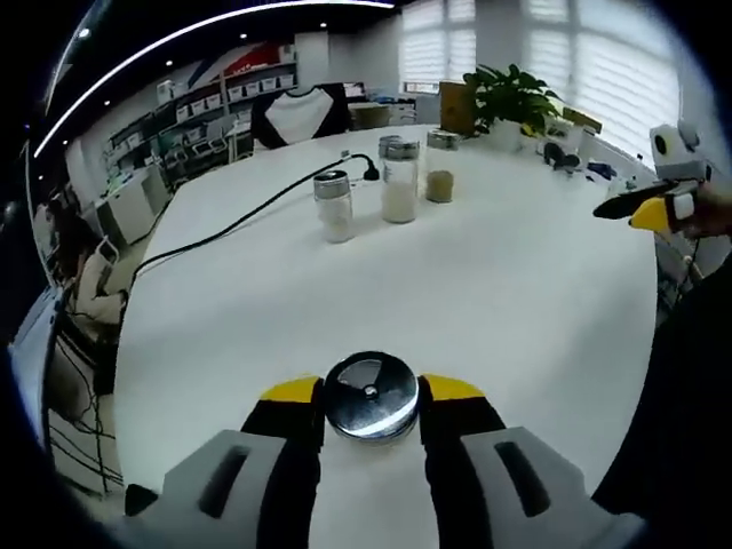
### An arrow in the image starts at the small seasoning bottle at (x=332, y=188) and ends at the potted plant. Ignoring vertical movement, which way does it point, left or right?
Right.

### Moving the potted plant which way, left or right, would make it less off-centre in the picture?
Left.

